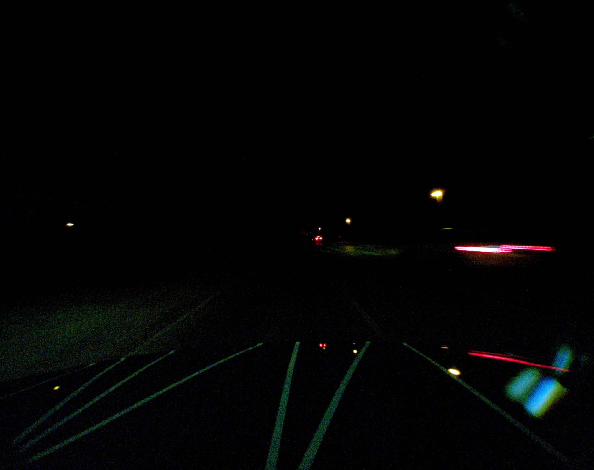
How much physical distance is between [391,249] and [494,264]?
581 inches

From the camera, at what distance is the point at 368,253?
17907 mm

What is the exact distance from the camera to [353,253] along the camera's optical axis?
18.5 metres

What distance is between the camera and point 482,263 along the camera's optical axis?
5577 mm

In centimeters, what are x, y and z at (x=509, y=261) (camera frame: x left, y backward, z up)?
(-507, -500, -57)

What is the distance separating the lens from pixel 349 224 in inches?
1604

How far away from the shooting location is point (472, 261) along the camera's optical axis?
19.3 ft

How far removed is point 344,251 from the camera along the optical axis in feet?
68.2

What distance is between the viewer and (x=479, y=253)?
225 inches

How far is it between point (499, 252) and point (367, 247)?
722 inches

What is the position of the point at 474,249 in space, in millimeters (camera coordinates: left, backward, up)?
(-5000, -5918, -338)

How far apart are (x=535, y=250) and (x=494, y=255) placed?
71 centimetres

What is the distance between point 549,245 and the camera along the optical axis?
15.9ft

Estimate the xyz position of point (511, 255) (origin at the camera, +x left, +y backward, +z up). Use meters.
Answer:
(-5.06, -4.94, -0.42)

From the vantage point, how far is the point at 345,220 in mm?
49725
